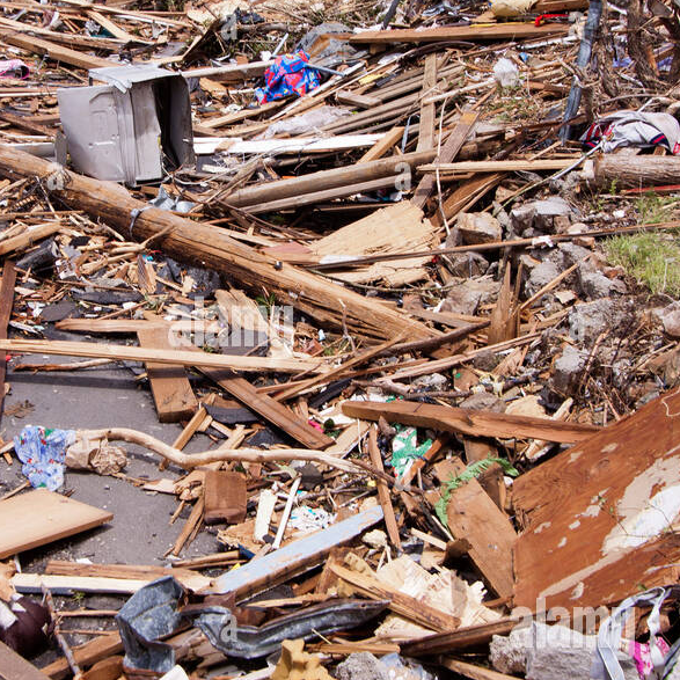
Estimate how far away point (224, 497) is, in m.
4.50
